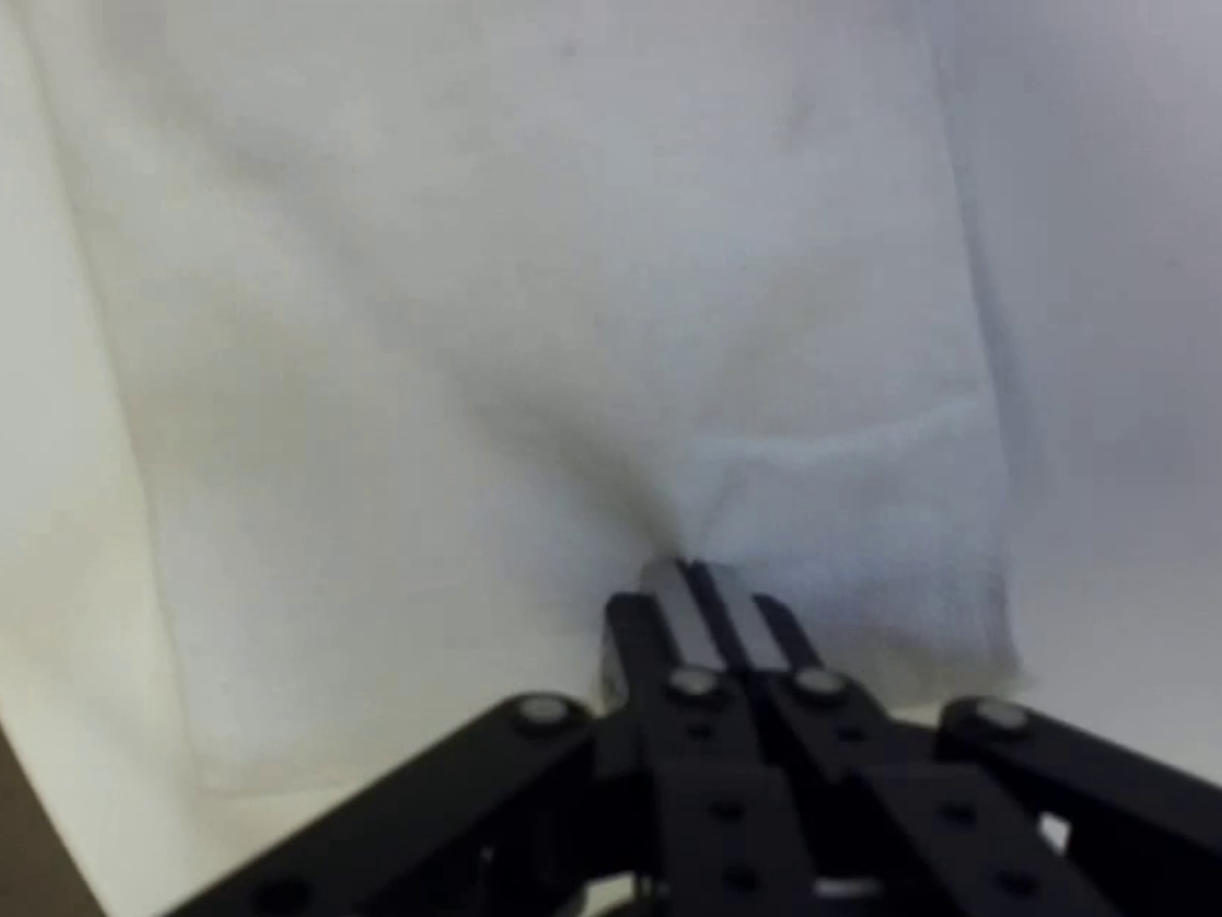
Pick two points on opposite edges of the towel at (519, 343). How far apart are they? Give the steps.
True span: about 14.7 cm
Edges: (123, 398), (969, 281)
Span in the image = sqrt((969 - 123)^2 + (398 - 281)^2) = 854 px
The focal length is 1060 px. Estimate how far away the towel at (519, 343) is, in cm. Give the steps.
Distance from the camera = focal length * true span / span in the image = 1060 * 14.7 / 854 = 18.2 cm
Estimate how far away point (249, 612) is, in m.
0.198
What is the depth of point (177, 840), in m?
0.218
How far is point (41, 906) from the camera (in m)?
1.037
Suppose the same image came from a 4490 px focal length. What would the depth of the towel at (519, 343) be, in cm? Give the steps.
Distance from the camera = focal length * true span / span in the image = 4490 * 14.7 / 854 = 77.3 cm
